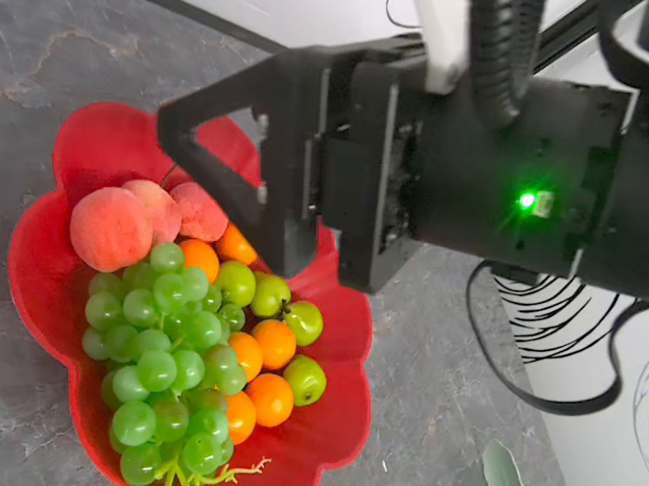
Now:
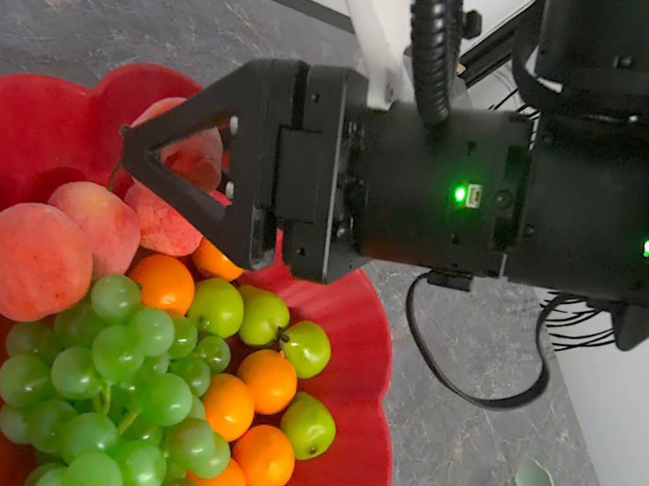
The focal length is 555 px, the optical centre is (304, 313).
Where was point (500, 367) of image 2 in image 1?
[470, 366]
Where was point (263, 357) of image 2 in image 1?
[269, 324]
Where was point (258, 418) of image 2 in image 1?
[265, 369]
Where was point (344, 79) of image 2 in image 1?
moved
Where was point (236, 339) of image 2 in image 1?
[249, 309]
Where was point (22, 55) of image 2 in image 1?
[94, 91]
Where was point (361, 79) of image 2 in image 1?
moved
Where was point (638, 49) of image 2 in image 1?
moved
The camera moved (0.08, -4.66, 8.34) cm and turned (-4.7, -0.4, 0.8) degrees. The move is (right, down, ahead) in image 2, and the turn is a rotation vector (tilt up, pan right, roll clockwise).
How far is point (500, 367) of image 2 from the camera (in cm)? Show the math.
Same point in image 1: (470, 366)
Lens distortion: small
Without the rotation = (470, 366) rotated by (4.7, 0.4, -0.8) degrees = (474, 318)
Parallax in y = 318 - 367 = -49 px
Pixels from centre = 318 - 313 = 5 px
Depth = (focal length × move down - pixels from centre × move ahead) / parallax = (555 × (-4.66) - 5 × 8.34) / (-49) = (-2586.3 - 41.7) / (-49) = -2628 / (-49) = 53.6 cm
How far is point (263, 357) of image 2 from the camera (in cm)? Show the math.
Same point in image 1: (269, 324)
Lens distortion: small
Without the rotation = (269, 324) rotated by (4.7, 0.4, -0.8) degrees = (273, 279)
Parallax in y = 279 - 357 = -78 px
Pixels from centre = 279 - 313 = -34 px
Depth = (focal length × move down - pixels from centre × move ahead) / parallax = (555 × (-4.66) - (-34) × 8.34) / (-78) = (-2586.3 - (-283.56)) / (-78) = -2302.74 / (-78) = 29.5 cm
